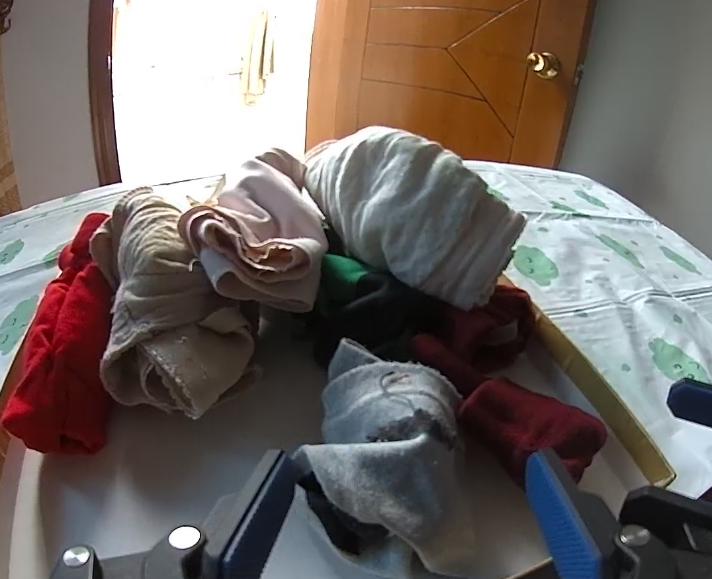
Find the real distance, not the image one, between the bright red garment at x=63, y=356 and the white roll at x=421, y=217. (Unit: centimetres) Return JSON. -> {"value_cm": 17.9}
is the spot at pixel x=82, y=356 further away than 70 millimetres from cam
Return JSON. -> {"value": true}
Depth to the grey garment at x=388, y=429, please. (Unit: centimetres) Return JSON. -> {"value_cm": 12.9}
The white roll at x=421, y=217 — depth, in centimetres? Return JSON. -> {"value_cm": 18.0}
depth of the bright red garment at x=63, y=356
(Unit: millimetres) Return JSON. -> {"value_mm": 152}
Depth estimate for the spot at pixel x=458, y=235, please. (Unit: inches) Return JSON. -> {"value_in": 7.0}
